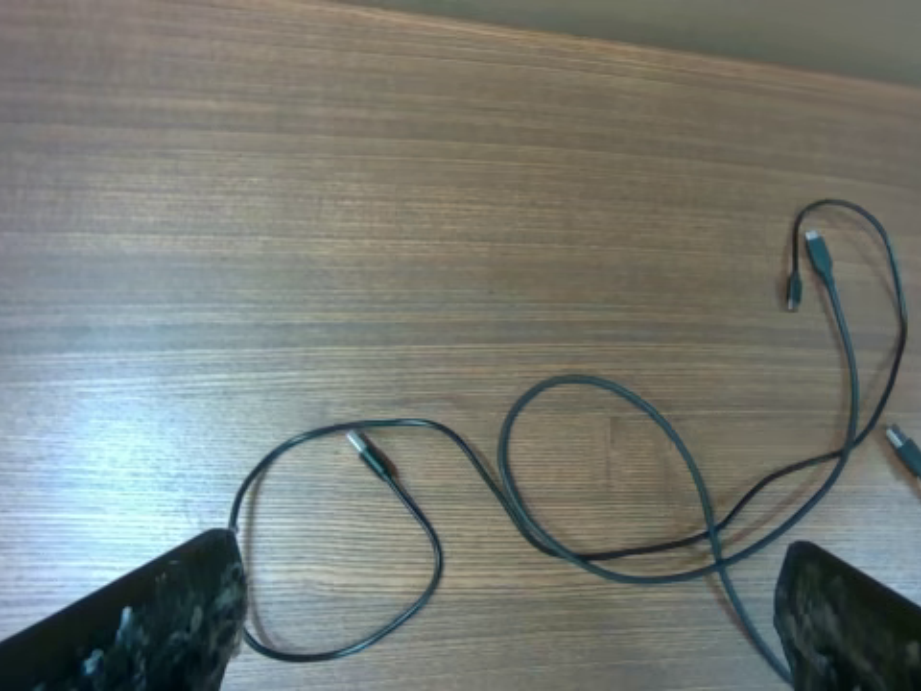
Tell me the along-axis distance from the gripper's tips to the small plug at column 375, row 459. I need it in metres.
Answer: around 0.20 metres
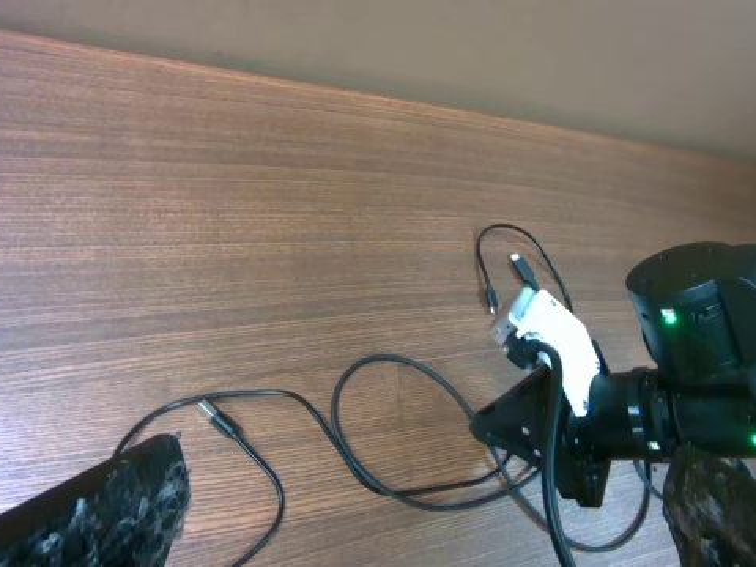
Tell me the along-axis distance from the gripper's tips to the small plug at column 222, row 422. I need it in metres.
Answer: around 0.19 metres
